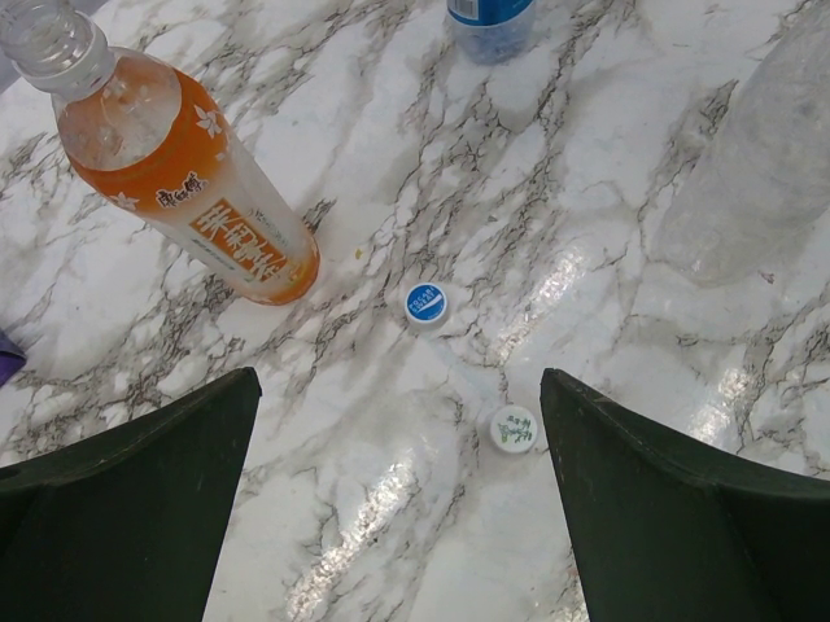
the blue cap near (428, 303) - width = 2.7 cm
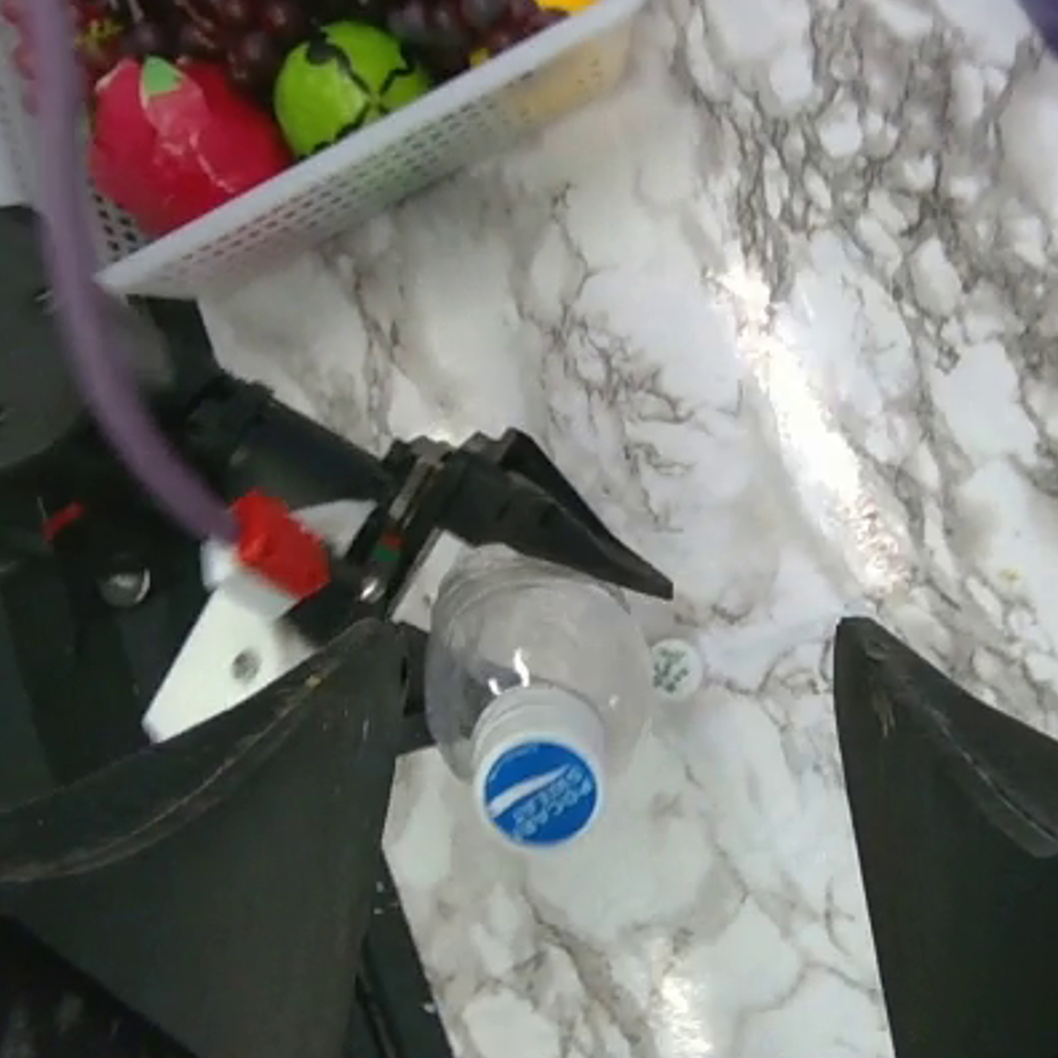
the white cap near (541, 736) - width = 2.7 cm
